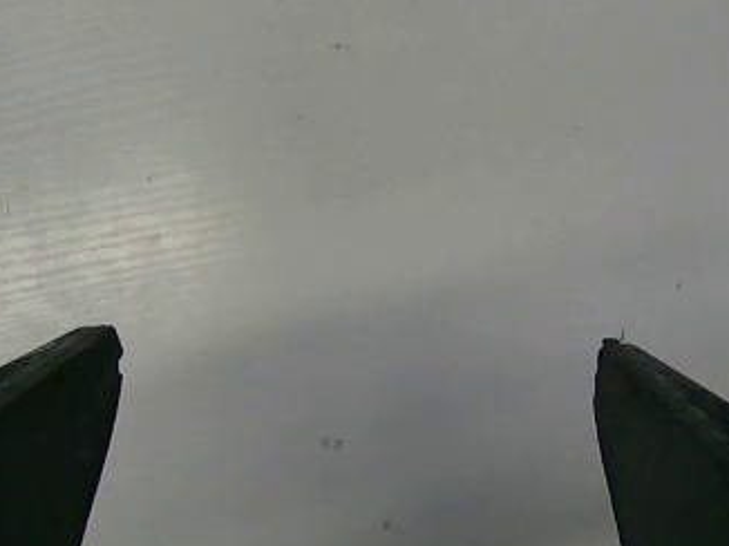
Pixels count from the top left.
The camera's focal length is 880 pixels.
> Taking the point at (54, 484) as the reference, how far behind it is the point at (110, 242) in depth (cm)? Digits only.
21.7
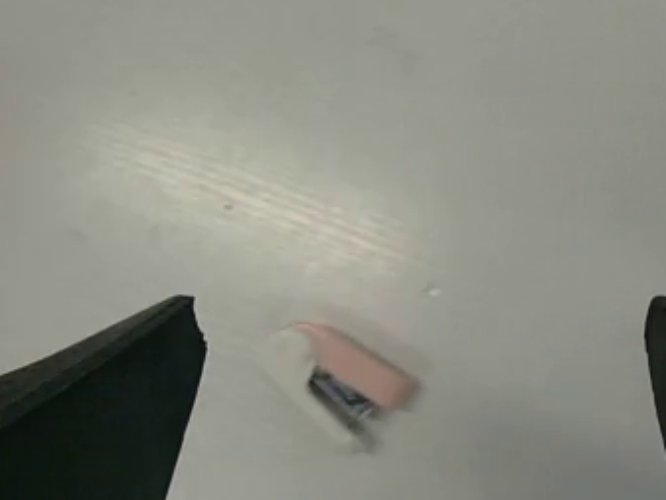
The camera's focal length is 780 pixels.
> Taking the point at (174, 433) as the reference, how far behind it is the point at (230, 360) in depth (cm)? Digits only.
24.6
